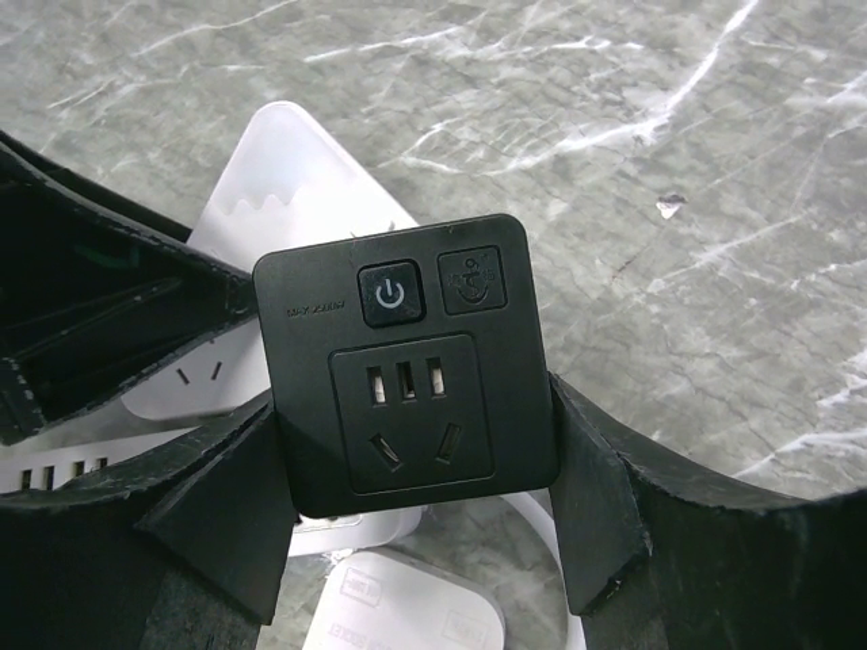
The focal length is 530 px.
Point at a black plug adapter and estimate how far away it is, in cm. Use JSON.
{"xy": [404, 352], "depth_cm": 11.3}
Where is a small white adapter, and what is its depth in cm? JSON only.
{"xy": [386, 601], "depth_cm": 18.2}
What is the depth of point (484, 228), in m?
0.115
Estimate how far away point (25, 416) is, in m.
0.136
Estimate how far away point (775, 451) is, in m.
0.194
